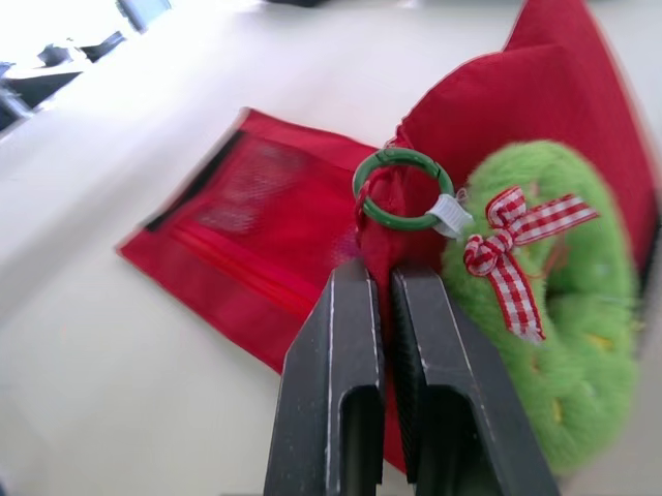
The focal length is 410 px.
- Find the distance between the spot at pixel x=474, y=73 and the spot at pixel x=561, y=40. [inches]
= 1.5
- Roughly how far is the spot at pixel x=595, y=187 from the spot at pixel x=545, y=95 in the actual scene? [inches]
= 1.3
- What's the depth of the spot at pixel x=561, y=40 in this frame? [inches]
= 4.7
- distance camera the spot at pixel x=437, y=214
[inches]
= 3.3
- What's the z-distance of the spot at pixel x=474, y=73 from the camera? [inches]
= 4.2
